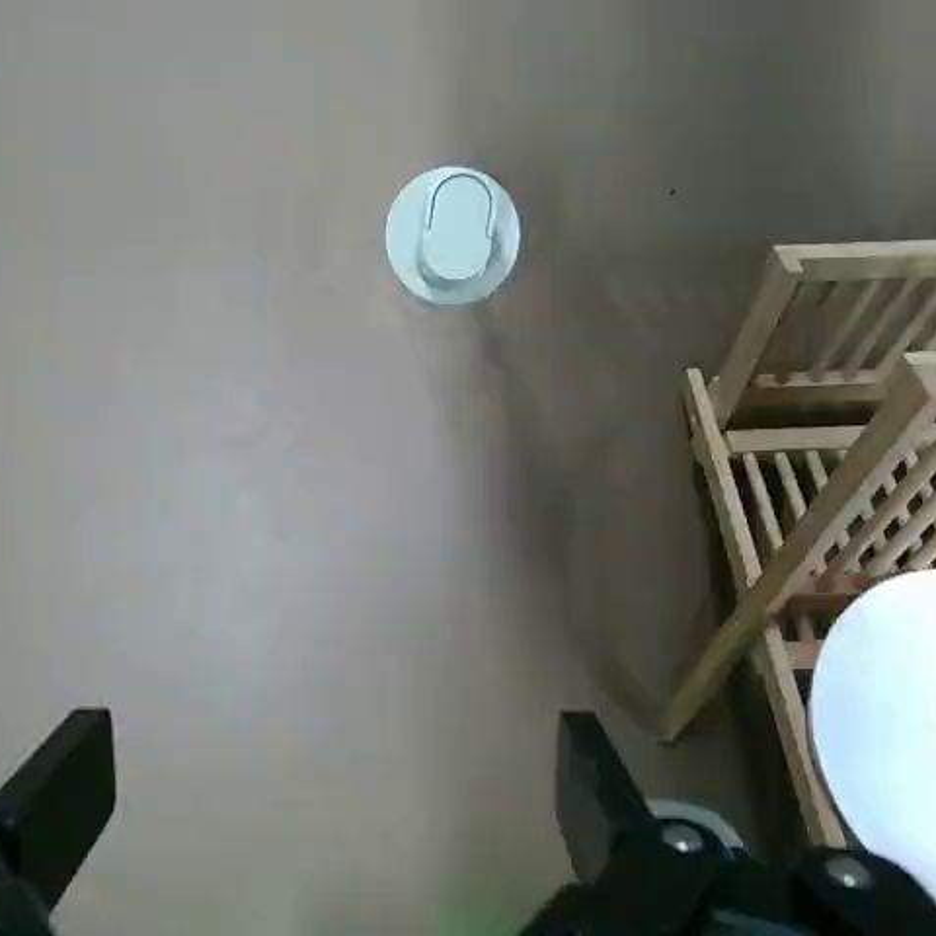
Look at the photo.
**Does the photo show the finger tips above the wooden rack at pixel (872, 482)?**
No.

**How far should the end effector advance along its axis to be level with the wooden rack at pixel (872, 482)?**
Close to 185 millimetres.

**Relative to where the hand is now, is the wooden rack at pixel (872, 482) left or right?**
Right, judging by the image.

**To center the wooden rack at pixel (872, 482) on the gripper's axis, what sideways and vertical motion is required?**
It's 224 millimetres right and 26 millimetres up.

